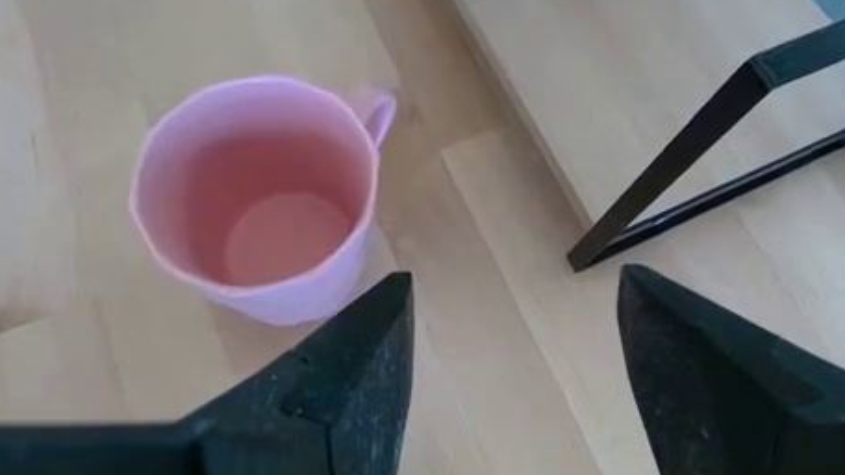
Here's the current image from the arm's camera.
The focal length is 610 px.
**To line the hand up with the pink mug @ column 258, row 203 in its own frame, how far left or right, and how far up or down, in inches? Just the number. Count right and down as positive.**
[-4.5, 2.1]

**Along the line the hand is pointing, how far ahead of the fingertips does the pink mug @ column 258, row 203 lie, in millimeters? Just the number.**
198

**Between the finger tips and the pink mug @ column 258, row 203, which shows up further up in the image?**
the pink mug @ column 258, row 203

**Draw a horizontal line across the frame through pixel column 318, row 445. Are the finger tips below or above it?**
above

